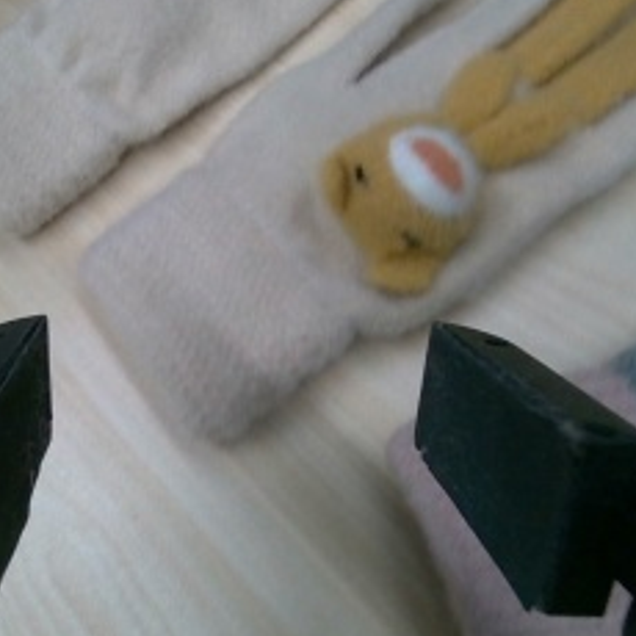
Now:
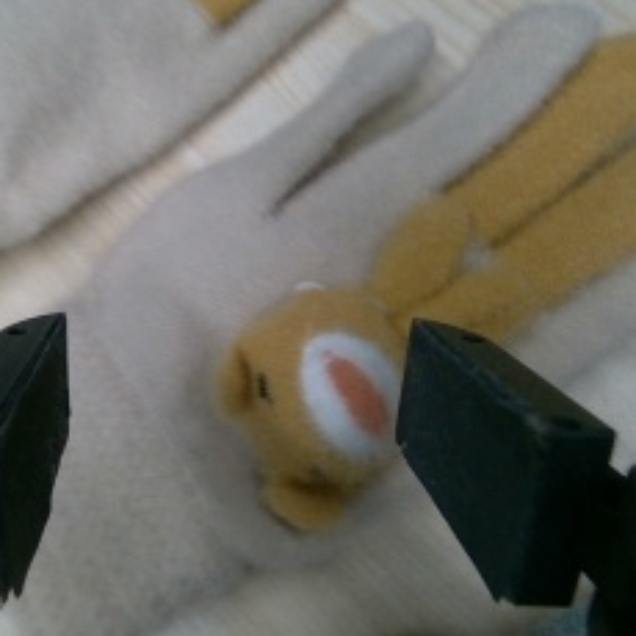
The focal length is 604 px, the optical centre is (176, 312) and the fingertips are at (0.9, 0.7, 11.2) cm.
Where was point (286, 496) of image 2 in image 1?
[385, 269]
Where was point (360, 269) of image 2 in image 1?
[430, 104]
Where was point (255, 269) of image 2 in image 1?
[343, 116]
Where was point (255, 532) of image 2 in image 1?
[361, 304]
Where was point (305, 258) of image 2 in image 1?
[383, 103]
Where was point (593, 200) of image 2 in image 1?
[619, 42]
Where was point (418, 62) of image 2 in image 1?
out of view
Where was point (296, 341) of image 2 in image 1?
[383, 138]
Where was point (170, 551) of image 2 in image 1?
[291, 318]
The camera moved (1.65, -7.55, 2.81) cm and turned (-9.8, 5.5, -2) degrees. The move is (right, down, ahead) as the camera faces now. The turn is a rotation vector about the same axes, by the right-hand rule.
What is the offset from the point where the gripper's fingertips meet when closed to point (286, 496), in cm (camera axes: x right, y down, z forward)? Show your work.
Match in image 1: (385, 269)
Lens distortion: small
Corrected for the turn = (385, 269) rotated by (9.8, -5.5, 2) degrees = (330, 172)
Shift in y = 172 − 496 = -324 px
Pixels from centre = 172 − 312 = -140 px
Depth = (focal length × move down − pixels from centre × move ahead) ÷ shift = (604 × (-7.55) − (-140) × 2.81) ÷ (-324) = (-4560.2 − (-393.4)) ÷ (-324) = -4166.8 ÷ (-324) = 12.9 cm
Right of the camera = (x − centre x) × depth ÷ focal length = (286 − 176) × 12.9 ÷ 604 = 2.3 cm
Down from the camera = (y − centre y) × depth ÷ focal length = (496 − 312) × 12.9 ÷ 604 = 3.9 cm
From the fingertips = (right, down, depth) − fingertips = (2.3, 3.9, 12.9) − (0.9, 0.7, 11.2) = (1.4, 3.2, 1.7) cm
Between the fingers? no
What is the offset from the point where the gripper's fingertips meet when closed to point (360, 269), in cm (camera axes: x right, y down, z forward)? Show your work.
Match in image 1: (430, 104)
Lens distortion: small
Corrected for the turn = (430, 104) rotated by (9.8, -5.5, 2) degrees = (389, -1)
Shift in y = -1 − 269 = -270 px
Pixels from centre = -1 − 312 = -313 px
Depth = (focal length × move down − pixels from centre × move ahead) ÷ shift = (604 × (-7.55) − (-313) × 2.81) ÷ (-270) = (-4560.2 − (-879.53)) ÷ (-270) = -3680.67 ÷ (-270) = 13.6 cm
Right of the camera = (x − centre x) × depth ÷ focal length = (360 − 176) × 13.6 ÷ 604 = 4.1 cm
Down from the camera = (y − centre y) × depth ÷ focal length = (269 − 312) × 13.6 ÷ 604 = -1.0 cm
From the fingertips = (right, down, depth) − fingertips = (4.1, -1.0, 13.6) − (0.9, 0.7, 11.2) = (3.2, -1.7, 2.4) cm
Between the fingers? no
